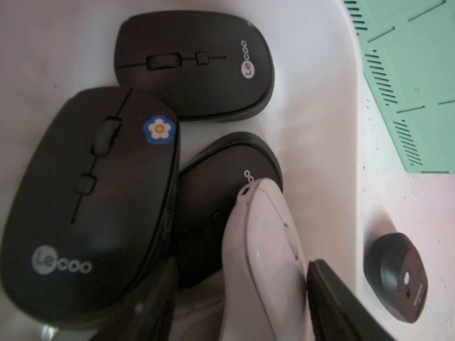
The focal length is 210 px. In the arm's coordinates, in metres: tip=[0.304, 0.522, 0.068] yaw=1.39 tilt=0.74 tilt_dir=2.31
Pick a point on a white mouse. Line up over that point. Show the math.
White mouse: pixel (265, 258)
Where the gripper would land: (247, 272)
Gap right in the picture ≈ -0.003 m
Gap up in the picture ≈ 0.013 m
Picture right, in the arm's axes = (cos(yaw), sin(yaw)) = (cos(1.39), sin(1.39)) = (0.180, 0.984)
Picture up, in the arm's axes = (-sin(yaw), cos(yaw)) = (-0.984, 0.180)
Move = gap right × picture right + gap up × picture up = -0.003 × (0.180, 0.984) + 0.013 × (-0.984, 0.180) = (-0.013, -0.001) m
Target = tip + move = (0.304, 0.522) + (-0.013, -0.001) = (0.291, 0.521) m
Distance to move = √((-0.013)² + (-0.001)²) = 0.013 m
Lined up to begin with (within 0.02 m)? 0.013 < 0.02, so yes
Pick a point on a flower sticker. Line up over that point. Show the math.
Flower sticker: pixel (160, 130)
Where the gripper would land: (247, 272)
Gap right in the picture ≈ -0.038 m
Gap up in the picture ≈ 0.058 m
Picture right, in the arm's axes = (cos(yaw), sin(yaw)) = (cos(1.39), sin(1.39)) = (0.180, 0.984)
Picture up, in the arm's axes = (-sin(yaw), cos(yaw)) = (-0.984, 0.180)
Move = gap right × picture right + gap up × picture up = -0.038 × (0.180, 0.984) + 0.058 × (-0.984, 0.180) = (-0.064, -0.027) m
Target = tip + move = (0.304, 0.522) + (-0.064, -0.027) = (0.240, 0.495) m
Distance to move = √((-0.064)² + (-0.027)²) = 0.069 m
Lined up to begin with (within 0.02 m)? 0.069 ≥ 0.02, so no
